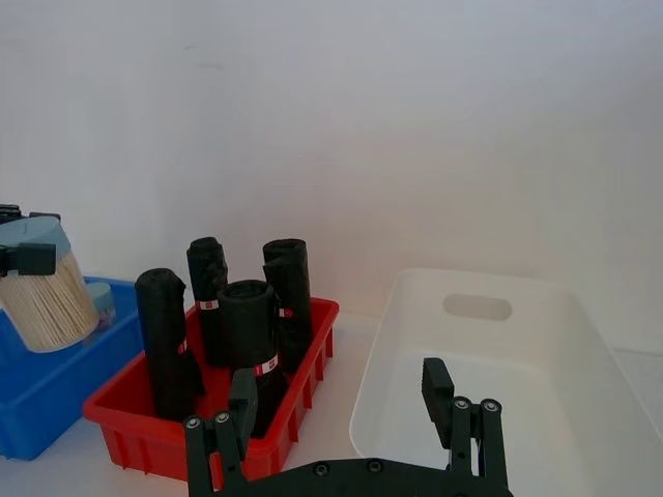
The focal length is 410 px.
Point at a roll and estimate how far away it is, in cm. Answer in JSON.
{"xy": [176, 378], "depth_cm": 39.6}
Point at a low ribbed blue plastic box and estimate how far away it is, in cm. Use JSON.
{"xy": [45, 387], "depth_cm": 37.9}
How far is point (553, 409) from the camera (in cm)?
40.7
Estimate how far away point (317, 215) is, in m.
0.58
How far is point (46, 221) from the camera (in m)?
0.27
